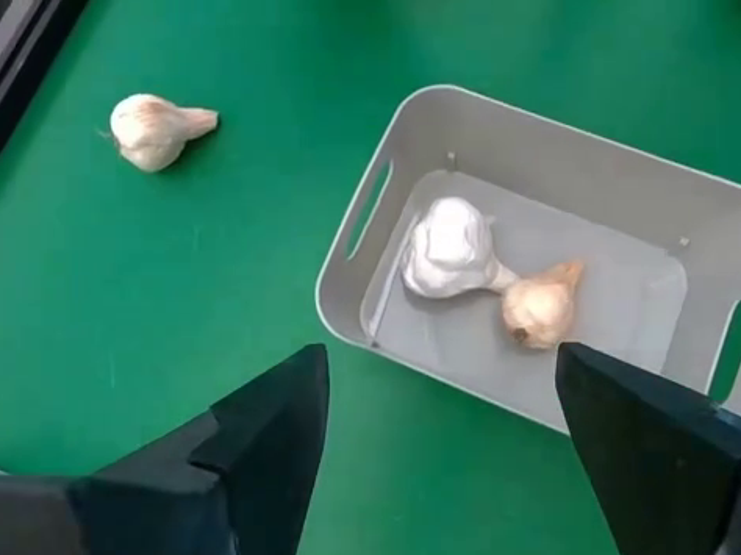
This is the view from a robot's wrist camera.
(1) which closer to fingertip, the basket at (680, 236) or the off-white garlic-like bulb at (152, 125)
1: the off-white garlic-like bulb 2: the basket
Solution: 2
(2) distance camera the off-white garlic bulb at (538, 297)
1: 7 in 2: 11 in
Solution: 2
